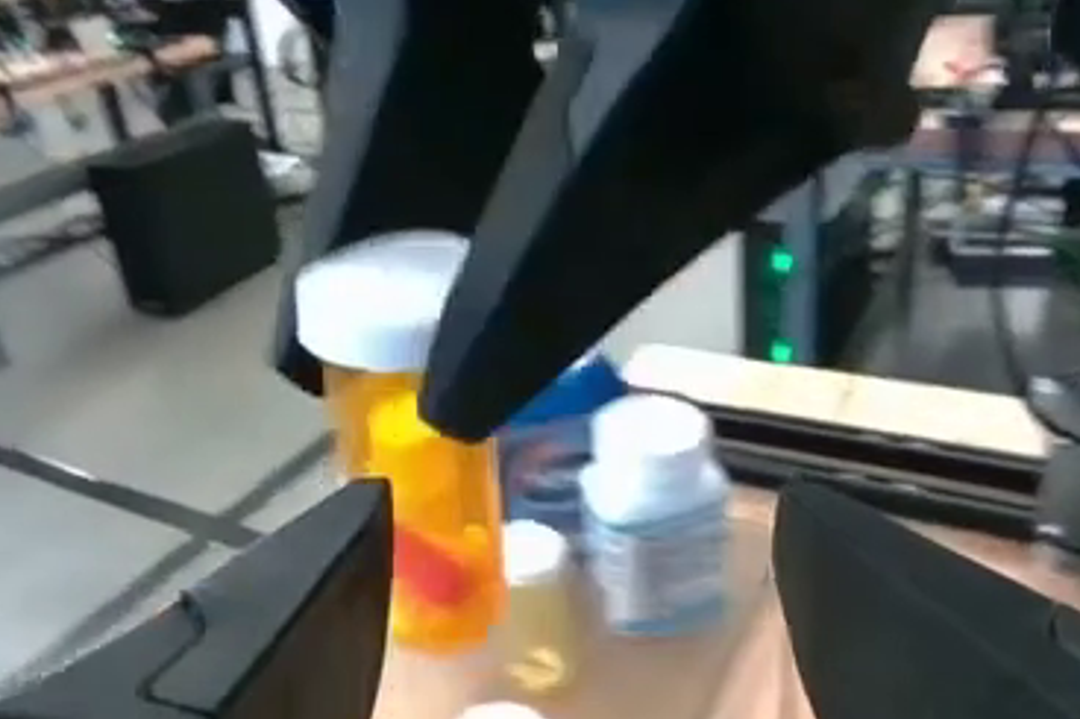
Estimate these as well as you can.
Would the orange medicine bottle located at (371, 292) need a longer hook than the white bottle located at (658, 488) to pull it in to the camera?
no
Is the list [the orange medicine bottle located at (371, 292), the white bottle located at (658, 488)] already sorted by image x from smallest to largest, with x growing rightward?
yes
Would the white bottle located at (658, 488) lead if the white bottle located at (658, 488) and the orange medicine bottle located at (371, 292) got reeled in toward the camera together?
no
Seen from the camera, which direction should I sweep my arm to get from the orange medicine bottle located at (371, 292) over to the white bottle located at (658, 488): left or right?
right
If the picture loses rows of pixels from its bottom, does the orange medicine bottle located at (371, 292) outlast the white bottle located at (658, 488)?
yes
